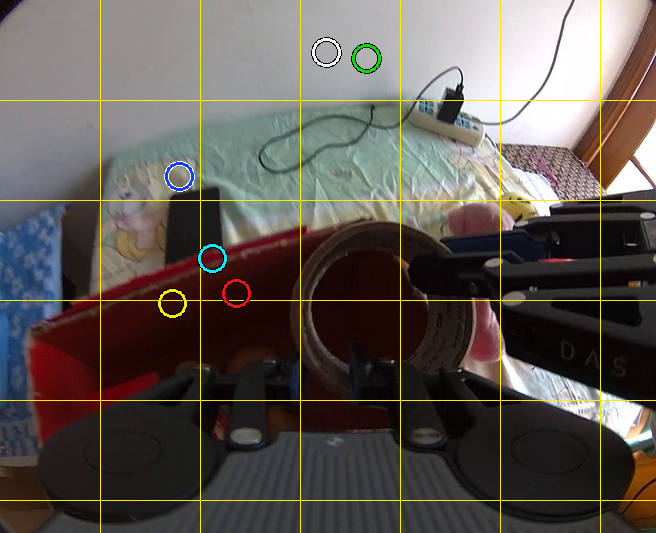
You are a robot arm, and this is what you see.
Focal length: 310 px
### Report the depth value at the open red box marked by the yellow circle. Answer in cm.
18.1 cm.

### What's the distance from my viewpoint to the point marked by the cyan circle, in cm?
17.3 cm.

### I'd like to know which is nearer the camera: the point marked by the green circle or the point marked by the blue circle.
The point marked by the blue circle.

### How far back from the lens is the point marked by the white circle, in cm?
41.2 cm.

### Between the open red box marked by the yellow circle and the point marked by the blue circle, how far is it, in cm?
26.7 cm.

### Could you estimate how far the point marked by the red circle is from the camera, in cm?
20.9 cm.

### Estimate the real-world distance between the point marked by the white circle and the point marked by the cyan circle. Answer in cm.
43.6 cm.

